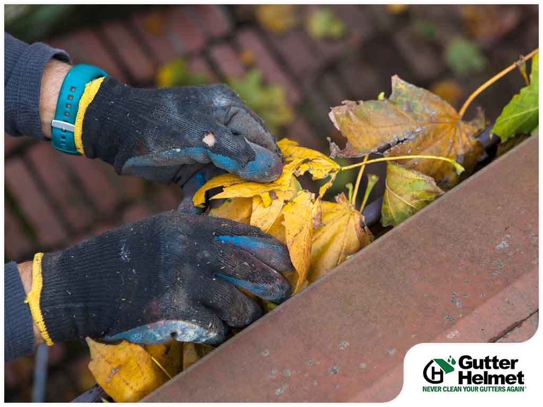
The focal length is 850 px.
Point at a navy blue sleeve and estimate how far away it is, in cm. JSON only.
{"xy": [24, 84], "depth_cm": 70.3}
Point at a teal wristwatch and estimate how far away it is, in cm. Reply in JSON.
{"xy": [70, 106], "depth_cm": 70.9}
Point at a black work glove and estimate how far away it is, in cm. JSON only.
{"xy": [161, 281], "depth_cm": 60.0}
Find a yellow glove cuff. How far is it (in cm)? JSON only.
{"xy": [36, 297], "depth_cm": 62.4}
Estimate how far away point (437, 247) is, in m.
0.622
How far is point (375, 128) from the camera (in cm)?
66.2
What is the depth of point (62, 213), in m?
0.964
